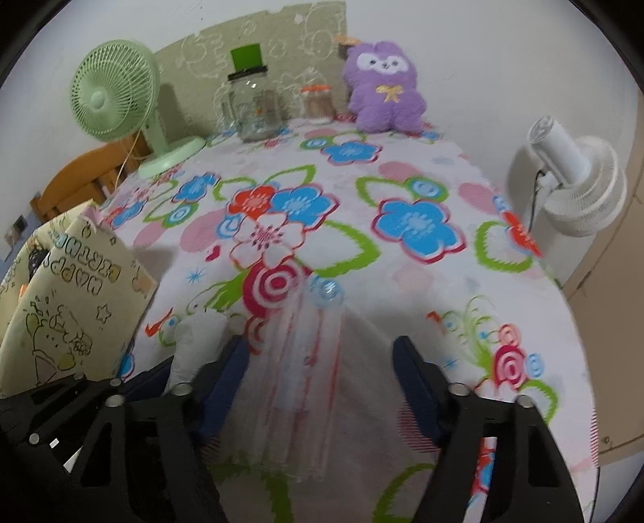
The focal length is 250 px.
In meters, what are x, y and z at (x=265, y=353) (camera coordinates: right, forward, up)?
(-0.032, 0.139, -0.046)

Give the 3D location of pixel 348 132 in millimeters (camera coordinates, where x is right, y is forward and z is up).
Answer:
(47, 367, 241)

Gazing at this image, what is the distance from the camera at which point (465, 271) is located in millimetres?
160

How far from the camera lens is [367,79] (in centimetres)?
31.4

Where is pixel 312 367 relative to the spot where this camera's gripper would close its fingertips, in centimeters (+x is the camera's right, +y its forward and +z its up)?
(-0.5, 0.2, -1.4)

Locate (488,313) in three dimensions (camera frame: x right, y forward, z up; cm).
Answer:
(11.1, 13.6, -2.5)

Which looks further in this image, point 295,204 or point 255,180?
point 255,180

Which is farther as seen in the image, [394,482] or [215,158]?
[215,158]

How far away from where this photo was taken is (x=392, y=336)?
137 millimetres

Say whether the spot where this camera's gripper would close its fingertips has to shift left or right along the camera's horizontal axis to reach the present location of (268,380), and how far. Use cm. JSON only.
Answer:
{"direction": "left", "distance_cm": 3.0}

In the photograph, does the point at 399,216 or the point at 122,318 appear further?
the point at 399,216

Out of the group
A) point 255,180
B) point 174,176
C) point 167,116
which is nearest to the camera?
point 255,180

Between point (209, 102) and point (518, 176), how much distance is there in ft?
2.77

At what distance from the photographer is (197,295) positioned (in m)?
0.17

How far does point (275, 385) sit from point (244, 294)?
0.07m

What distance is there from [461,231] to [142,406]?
240mm

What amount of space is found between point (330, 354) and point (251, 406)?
0.05 m

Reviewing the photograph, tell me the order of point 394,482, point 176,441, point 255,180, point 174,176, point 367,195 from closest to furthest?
1. point 176,441
2. point 394,482
3. point 367,195
4. point 255,180
5. point 174,176

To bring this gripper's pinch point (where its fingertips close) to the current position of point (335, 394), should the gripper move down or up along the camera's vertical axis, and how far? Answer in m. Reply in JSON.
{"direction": "down", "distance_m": 0.026}

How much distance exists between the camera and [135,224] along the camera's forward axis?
27.1 cm

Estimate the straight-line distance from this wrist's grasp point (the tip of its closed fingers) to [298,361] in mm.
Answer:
19

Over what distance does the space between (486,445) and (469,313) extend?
0.09m

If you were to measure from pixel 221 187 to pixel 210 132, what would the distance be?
35.4 centimetres

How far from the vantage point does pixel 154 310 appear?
169 mm

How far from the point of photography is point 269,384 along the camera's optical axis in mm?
126

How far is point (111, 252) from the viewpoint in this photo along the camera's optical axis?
0.13 m

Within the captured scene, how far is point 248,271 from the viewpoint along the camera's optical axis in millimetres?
183
